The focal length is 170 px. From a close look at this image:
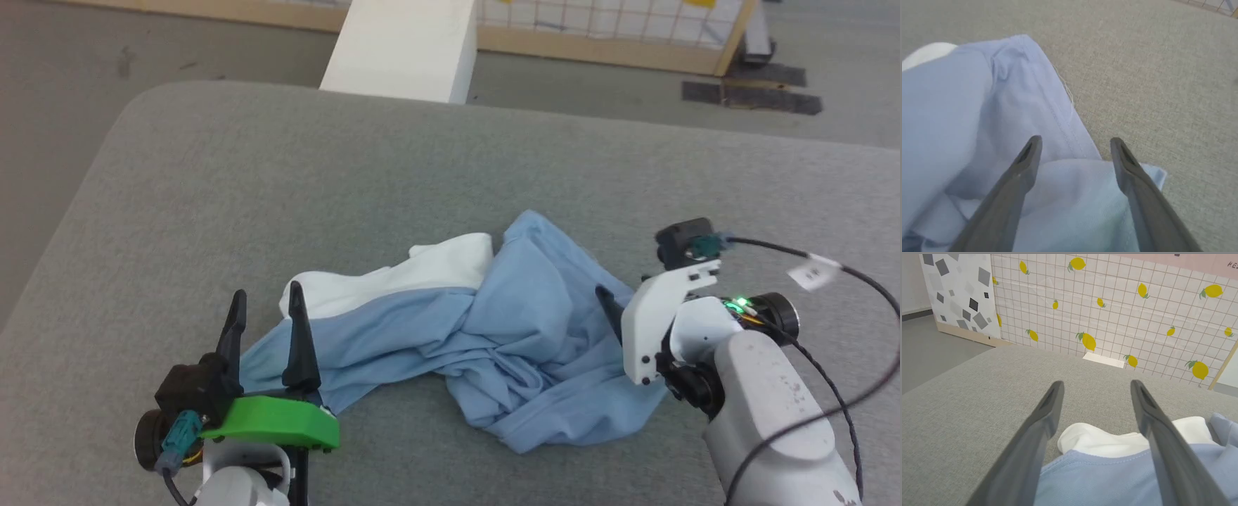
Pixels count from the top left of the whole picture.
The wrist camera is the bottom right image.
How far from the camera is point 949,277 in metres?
1.044

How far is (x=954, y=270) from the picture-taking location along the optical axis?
3.300 feet

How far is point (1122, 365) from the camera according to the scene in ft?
2.913

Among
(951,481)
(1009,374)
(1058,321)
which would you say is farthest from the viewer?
(1058,321)

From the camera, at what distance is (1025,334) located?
3.526 feet

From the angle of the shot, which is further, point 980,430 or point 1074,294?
point 1074,294

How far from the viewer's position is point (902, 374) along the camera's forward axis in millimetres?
940

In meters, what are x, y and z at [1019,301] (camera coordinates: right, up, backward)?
(-0.282, 0.439, -0.972)

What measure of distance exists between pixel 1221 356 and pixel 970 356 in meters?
1.374

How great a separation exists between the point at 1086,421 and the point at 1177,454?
0.203 meters

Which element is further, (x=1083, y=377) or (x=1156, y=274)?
(x=1156, y=274)

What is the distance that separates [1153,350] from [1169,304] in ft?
0.742

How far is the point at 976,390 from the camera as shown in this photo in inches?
12.30

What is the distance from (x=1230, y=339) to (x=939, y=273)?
1614 millimetres

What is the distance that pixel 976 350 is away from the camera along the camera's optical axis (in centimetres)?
118.0

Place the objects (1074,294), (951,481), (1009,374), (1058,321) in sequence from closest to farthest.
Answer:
(951,481) < (1009,374) < (1074,294) < (1058,321)

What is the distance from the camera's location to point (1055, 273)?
2.691ft

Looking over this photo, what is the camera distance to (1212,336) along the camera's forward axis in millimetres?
699

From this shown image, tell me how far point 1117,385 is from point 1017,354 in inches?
10.02

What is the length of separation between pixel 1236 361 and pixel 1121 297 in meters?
0.769

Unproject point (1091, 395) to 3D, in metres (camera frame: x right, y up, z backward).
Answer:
(0.039, -0.028, -0.309)

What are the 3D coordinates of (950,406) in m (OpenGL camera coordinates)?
(-0.182, -0.040, -0.281)

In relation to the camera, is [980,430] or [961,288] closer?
[980,430]
